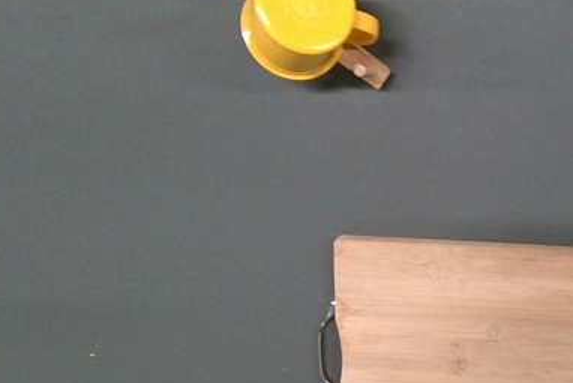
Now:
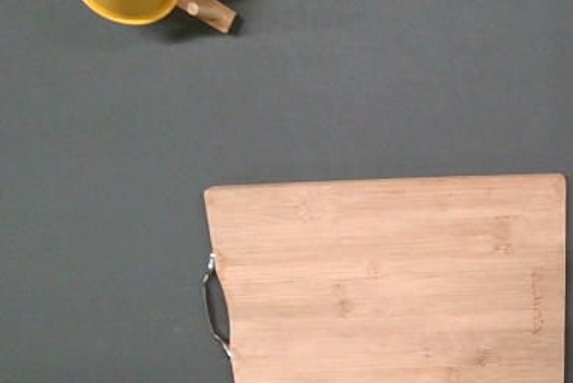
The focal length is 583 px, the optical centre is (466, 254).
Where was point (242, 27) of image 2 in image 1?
[392, 83]
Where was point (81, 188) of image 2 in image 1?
[210, 225]
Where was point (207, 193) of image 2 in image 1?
[338, 242]
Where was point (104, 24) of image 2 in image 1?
[258, 71]
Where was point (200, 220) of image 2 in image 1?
[325, 266]
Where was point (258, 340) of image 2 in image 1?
out of view
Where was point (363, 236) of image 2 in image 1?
[489, 299]
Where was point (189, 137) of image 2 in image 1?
[324, 185]
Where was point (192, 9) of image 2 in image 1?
[360, 71]
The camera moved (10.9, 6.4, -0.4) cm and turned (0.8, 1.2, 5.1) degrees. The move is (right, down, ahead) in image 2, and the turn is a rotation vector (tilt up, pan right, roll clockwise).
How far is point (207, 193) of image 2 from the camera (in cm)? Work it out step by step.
Match in image 1: (338, 242)
Lens distortion: small
Corrected for the turn = (338, 242) rotated by (-0.8, -1.2, -5.1) degrees = (325, 262)
Parallax in x = 325 - 207 = 118 px
Pixels from centre = 325 - 466 = -141 px
Depth = (focal length · move right - pixels from centre · move ahead) / parallax = (583 · 10.9 - (-141) · (-0.4)) / 118 = (6354.7 - 56.4) / 118 = 6298.3 / 118 = 53.4 cm
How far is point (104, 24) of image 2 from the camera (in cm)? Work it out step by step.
Match in image 1: (258, 71)
Lens distortion: small
Corrected for the turn = (258, 71) rotated by (-0.8, -1.2, -5.1) degrees = (230, 98)
Parallax in x = 230 - 104 = 126 px
Pixels from centre = 230 - 466 = -236 px
Depth = (focal length · move right - pixels from centre · move ahead) / parallax = (583 · 10.9 - (-236) · (-0.4)) / 126 = (6354.7 - 94.4) / 126 = 6260.3 / 126 = 49.7 cm
